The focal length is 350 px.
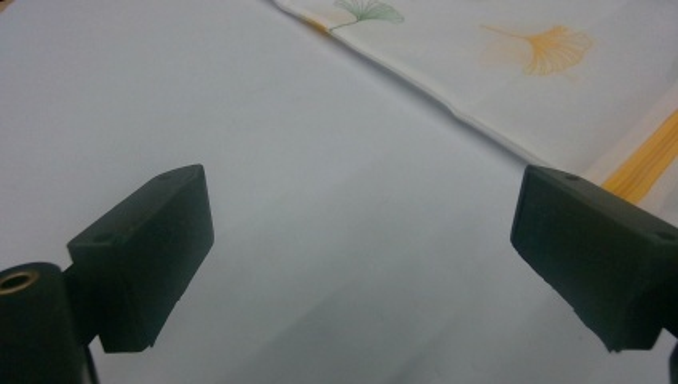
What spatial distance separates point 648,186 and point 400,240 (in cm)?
11.3

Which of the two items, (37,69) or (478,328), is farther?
(37,69)

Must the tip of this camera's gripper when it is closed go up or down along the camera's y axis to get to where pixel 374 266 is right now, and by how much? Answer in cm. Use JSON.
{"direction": "down", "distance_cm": 3.4}

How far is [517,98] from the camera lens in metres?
0.19

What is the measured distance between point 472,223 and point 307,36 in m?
0.18

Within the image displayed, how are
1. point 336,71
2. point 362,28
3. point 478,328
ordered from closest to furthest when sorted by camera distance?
point 478,328, point 336,71, point 362,28

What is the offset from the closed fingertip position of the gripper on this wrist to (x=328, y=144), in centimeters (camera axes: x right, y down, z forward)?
(-1.0, -2.0, 7.2)

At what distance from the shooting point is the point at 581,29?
221 millimetres

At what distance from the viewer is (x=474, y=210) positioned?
0.498 feet

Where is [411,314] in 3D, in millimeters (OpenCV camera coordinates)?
(26, 44, 126)

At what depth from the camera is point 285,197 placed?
6.36 inches

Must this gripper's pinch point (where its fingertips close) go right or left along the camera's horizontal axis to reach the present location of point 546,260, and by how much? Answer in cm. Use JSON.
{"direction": "right", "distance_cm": 4.5}

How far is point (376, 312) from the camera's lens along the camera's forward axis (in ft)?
0.42

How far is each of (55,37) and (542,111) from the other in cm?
34.5

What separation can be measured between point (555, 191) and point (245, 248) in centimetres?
11.4

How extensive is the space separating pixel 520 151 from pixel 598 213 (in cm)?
10.6

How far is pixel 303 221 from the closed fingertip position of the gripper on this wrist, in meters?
0.05

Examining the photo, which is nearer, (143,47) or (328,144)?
(328,144)

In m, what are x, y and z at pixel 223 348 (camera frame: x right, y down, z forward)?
(-0.041, 0.055, 0.123)

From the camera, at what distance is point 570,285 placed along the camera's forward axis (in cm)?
7.7

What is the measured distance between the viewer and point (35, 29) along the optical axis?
274mm

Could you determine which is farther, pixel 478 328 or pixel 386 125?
pixel 386 125

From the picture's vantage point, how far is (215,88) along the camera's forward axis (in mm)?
215

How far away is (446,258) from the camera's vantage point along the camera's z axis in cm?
13.9

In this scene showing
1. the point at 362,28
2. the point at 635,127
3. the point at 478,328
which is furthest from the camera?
the point at 362,28

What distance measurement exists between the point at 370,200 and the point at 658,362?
11.3 centimetres

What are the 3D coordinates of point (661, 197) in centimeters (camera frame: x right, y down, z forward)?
(13.8, 0.2, 14.8)
